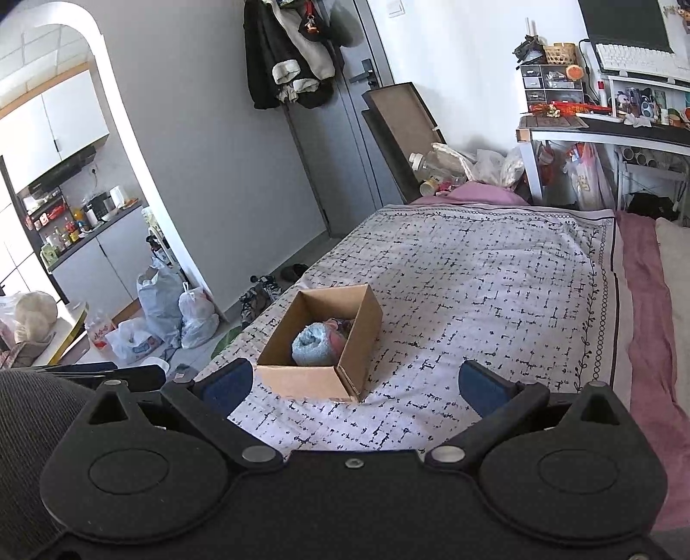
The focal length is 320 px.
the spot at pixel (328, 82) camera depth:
140 centimetres
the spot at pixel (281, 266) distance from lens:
191 centimetres
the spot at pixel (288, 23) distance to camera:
114 centimetres
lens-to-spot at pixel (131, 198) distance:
221 centimetres
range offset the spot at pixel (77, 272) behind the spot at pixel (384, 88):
71 centimetres
